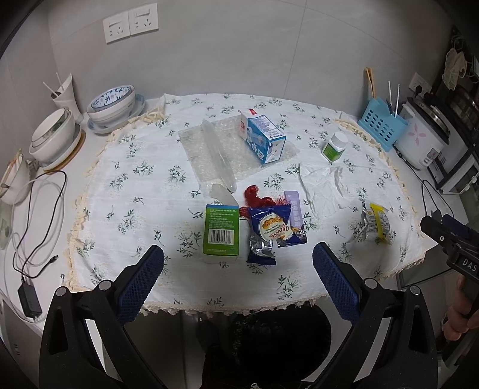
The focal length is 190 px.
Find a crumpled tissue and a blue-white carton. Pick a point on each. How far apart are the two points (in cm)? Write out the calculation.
Crumpled tissue: pixel (325, 187), depth ~ 33.3 cm
Blue-white carton: pixel (263, 139), depth ~ 32.4 cm
Gap across the image ~ 15.1 cm
Depth gap = 33.3 - 32.4 = 0.9 cm
Distance = sqrt(gap across the image**2 + depth gap**2) = sqrt(15.1**2 + 0.9**2) = 15.1 cm
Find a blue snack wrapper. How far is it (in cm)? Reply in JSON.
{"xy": [271, 235], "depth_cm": 26.4}
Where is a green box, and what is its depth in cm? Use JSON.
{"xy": [222, 232], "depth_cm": 24.0}
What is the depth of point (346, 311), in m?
0.061
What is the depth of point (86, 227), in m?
0.261
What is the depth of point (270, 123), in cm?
34.0
